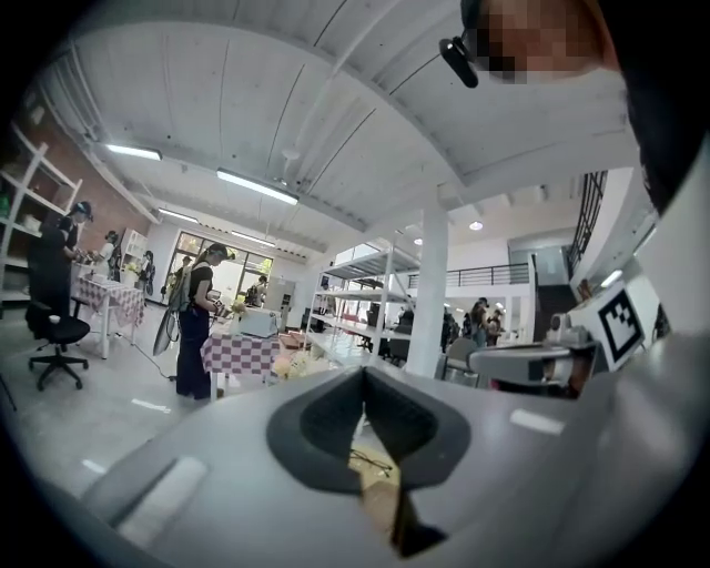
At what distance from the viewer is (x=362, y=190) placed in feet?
7.337

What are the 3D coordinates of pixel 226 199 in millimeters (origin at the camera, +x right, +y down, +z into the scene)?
(-2671, -1716, 2653)

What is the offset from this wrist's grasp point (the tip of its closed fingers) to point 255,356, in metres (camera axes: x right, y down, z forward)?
(-0.928, 0.602, 1.176)

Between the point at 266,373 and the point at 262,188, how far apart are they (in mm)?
2189

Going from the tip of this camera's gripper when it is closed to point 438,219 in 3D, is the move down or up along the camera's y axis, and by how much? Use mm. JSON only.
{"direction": "up", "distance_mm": 806}

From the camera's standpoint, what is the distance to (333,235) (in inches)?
153.36

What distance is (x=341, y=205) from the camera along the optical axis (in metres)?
2.683

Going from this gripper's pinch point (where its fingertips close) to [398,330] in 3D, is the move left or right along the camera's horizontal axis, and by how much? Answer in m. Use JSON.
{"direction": "right", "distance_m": 0.510}

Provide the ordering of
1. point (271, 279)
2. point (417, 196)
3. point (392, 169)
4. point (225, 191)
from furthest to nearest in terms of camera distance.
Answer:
point (271, 279), point (225, 191), point (417, 196), point (392, 169)

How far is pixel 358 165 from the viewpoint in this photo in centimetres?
180.0

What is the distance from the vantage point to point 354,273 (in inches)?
110.18

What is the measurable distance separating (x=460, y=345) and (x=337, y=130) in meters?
2.731

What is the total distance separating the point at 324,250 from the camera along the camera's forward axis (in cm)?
449.2

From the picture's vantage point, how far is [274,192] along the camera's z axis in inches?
75.68

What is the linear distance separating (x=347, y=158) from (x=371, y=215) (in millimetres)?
1242

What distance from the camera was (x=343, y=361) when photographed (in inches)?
71.50

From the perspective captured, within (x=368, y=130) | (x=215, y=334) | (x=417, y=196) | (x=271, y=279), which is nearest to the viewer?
(x=215, y=334)

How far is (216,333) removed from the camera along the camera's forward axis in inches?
45.04

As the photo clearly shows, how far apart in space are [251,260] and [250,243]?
480 millimetres

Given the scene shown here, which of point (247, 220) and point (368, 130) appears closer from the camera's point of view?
point (368, 130)

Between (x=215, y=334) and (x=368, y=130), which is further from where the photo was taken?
(x=368, y=130)

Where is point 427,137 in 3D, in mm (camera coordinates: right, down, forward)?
(608, -1296, 1128)

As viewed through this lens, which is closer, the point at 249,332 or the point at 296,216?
the point at 249,332

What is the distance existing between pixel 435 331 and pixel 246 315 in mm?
1842

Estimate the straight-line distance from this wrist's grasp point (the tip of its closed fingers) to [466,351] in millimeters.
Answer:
2111

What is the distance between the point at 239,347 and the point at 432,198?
8.701 feet

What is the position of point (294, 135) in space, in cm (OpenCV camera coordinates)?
(-71.1, -164.0, 142.4)
